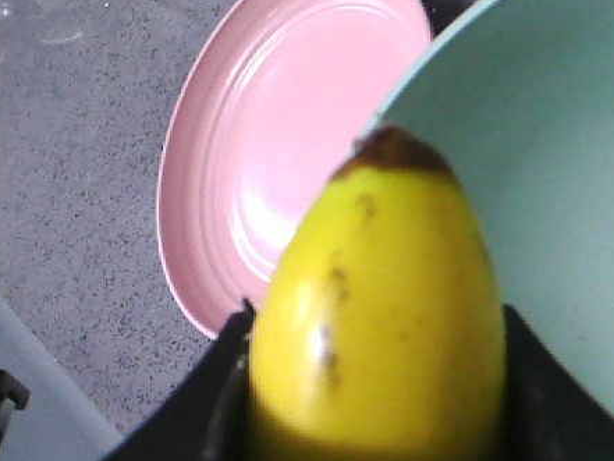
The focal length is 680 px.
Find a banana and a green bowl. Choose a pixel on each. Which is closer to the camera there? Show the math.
Banana: pixel (376, 373), depth ≈ 8.1 cm
Green bowl: pixel (604, 102), depth ≈ 18.5 cm
Comparison: 8.1 < 18.5
Answer: banana
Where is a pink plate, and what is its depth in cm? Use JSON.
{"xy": [305, 57], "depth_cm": 36.3}
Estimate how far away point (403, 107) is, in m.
0.180
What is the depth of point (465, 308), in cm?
8.8
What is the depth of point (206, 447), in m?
0.075
